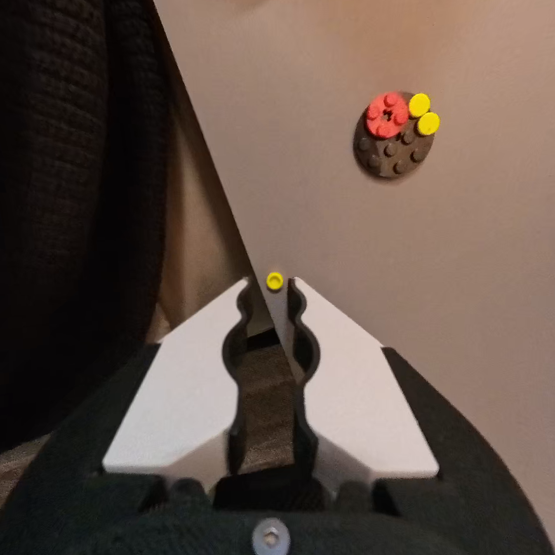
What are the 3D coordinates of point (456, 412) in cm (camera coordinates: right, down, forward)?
(4.0, 3.1, 7.2)

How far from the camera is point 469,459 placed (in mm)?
62

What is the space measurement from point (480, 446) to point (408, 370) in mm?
23

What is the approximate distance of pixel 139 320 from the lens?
185mm

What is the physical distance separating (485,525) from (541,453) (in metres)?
0.170

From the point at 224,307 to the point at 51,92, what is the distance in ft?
0.313

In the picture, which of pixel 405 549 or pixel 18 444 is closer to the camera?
pixel 405 549

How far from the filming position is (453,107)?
0.476ft

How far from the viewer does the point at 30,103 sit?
11.7 cm

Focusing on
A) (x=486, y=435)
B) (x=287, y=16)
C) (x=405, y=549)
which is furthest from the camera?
(x=486, y=435)

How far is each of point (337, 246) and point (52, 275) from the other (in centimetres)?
12.2

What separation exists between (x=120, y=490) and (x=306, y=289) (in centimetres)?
8.4

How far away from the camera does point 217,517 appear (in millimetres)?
48

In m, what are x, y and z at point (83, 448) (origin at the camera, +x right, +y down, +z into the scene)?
(-0.039, 0.035, 0.063)

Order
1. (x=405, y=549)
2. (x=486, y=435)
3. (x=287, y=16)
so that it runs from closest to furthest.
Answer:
(x=405, y=549) < (x=287, y=16) < (x=486, y=435)

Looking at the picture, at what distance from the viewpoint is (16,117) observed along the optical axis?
11.5 centimetres

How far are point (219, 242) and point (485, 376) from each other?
0.158 metres

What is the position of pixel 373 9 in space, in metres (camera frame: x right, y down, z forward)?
(0.037, -0.100, 0.140)

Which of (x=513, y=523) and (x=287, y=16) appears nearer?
(x=513, y=523)

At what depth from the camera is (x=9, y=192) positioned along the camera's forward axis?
118 mm

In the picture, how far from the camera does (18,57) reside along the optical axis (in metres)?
0.112

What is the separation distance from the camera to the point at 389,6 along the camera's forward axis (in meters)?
0.140

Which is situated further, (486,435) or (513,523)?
(486,435)
